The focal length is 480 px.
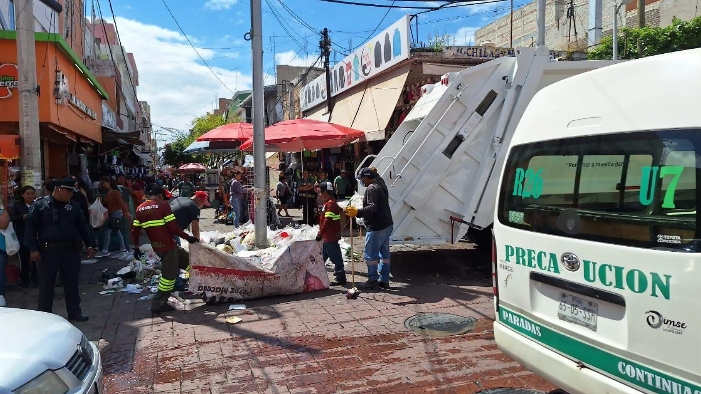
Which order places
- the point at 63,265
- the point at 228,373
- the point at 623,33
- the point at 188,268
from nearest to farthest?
the point at 228,373 → the point at 63,265 → the point at 188,268 → the point at 623,33

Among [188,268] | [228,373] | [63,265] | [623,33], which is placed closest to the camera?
[228,373]

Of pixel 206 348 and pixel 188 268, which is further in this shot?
pixel 188 268

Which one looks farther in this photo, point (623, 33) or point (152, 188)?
point (623, 33)

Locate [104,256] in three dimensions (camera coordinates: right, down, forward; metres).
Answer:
(-4.87, 1.18, 9.44)

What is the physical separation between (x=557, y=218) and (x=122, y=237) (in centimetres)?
934

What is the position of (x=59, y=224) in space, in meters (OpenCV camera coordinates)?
(-3.34, 0.31, 5.48)

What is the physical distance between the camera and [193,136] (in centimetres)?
5363

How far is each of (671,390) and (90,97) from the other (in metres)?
16.6

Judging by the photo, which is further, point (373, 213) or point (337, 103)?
point (337, 103)

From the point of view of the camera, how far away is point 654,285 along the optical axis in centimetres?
221

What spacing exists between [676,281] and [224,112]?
3194 inches

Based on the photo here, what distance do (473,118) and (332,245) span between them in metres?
2.82

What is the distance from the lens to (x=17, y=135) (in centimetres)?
866

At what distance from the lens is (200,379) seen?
4108 millimetres

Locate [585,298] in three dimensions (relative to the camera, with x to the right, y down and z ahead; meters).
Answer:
(1.29, 0.55, 2.60)

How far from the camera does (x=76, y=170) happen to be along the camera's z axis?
1568 cm

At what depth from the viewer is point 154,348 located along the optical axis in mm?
4828

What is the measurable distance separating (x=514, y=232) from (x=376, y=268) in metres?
3.65

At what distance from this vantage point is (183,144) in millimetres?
53516

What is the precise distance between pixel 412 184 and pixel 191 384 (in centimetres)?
410

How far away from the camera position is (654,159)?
237cm

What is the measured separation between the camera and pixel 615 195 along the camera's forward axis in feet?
8.72
